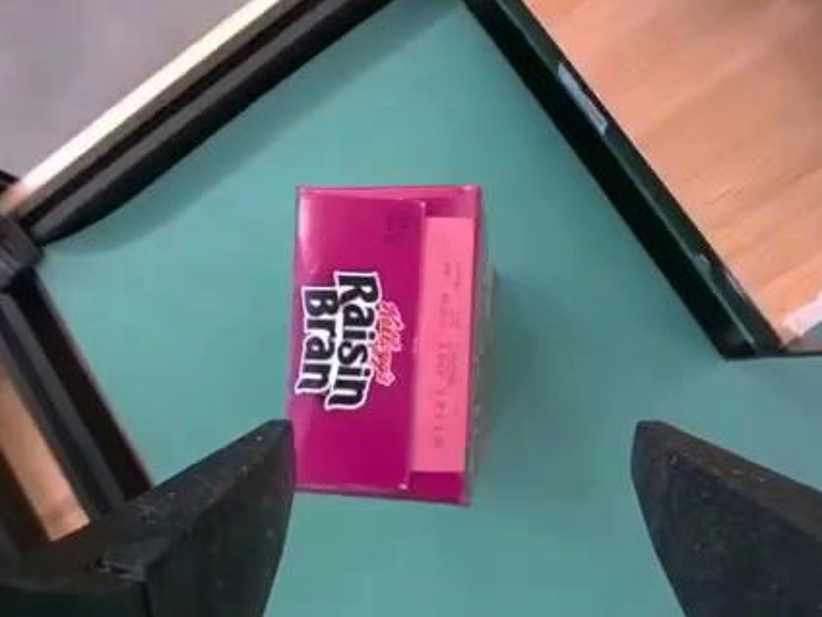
Input: Which way is the pink Raisin Bran box @ [386, 346] from the hand, and how far along each of the hand's axes?
Output: Left 0.6 inches; up 0.3 inches; forward 1.2 inches.
